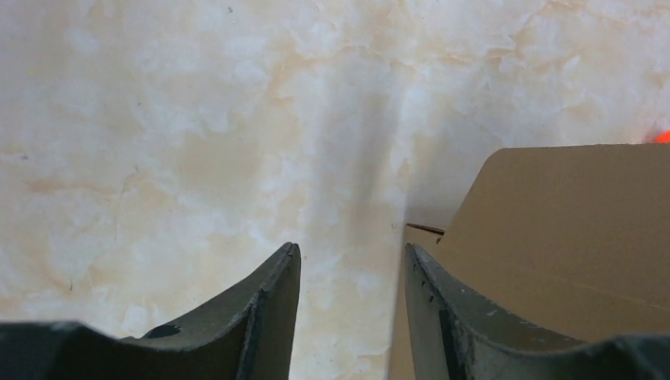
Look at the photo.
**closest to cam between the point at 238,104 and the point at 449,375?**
the point at 449,375

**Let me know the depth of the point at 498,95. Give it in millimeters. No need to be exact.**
289 mm

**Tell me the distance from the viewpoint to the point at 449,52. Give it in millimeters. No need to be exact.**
281 mm

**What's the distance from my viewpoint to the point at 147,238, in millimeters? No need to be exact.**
248 mm

